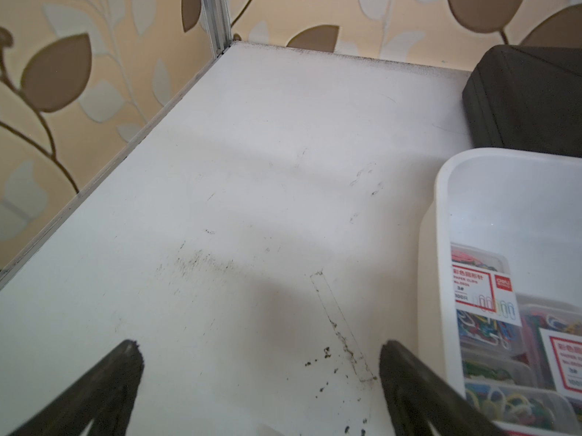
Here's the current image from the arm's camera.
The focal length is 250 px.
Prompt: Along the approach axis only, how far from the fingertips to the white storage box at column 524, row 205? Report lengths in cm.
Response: 13 centimetres.

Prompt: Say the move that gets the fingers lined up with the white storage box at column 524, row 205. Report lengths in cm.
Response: Right by 22 centimetres, up by 0 centimetres.

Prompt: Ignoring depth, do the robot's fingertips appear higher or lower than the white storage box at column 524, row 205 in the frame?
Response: Lower.

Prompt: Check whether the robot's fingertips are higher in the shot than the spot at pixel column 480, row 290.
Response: No.

